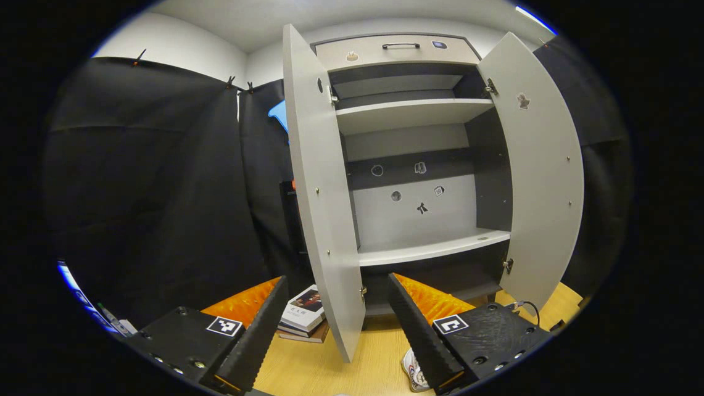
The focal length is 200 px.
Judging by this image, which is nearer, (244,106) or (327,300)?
(327,300)

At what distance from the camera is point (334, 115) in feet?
1.459

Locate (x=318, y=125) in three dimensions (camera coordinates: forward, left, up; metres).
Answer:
(0.307, 0.056, 0.138)

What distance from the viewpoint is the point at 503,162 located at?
1.451ft

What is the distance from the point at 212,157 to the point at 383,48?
0.879m

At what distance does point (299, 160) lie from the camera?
227mm

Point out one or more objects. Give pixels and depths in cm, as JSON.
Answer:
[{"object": "shelves", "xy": [411, 114], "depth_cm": 51.4}, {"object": "shoe cabinet", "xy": [417, 252], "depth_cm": 50.2}]

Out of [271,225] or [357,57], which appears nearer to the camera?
[357,57]

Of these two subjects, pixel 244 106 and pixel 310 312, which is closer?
pixel 310 312

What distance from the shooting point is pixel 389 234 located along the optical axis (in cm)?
70.3

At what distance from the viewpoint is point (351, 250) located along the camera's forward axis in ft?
1.387

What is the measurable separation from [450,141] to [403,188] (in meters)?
0.274

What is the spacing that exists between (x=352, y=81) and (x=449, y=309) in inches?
26.88

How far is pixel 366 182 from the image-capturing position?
686mm

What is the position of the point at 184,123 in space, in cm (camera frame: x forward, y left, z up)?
(58.0, 74.2, 37.3)

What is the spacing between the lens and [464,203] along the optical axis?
2.179 ft

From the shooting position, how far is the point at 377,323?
56.1cm

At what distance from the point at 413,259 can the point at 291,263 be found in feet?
2.467
